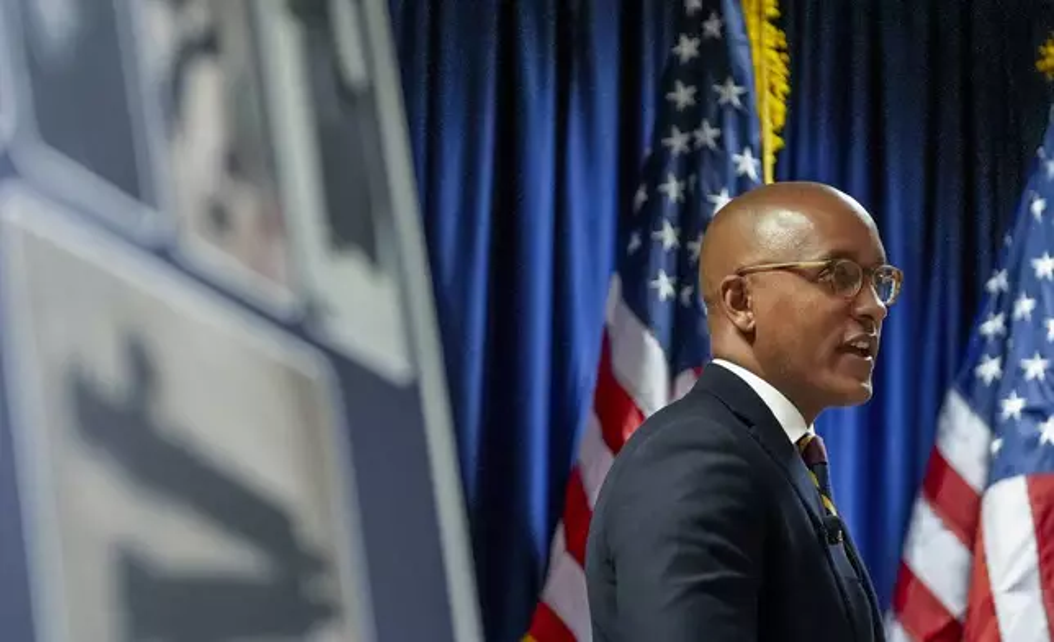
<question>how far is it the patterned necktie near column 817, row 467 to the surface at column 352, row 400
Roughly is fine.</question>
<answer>2 feet</answer>
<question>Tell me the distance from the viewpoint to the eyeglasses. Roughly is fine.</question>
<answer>6 feet</answer>
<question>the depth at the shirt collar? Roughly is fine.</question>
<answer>6 feet</answer>
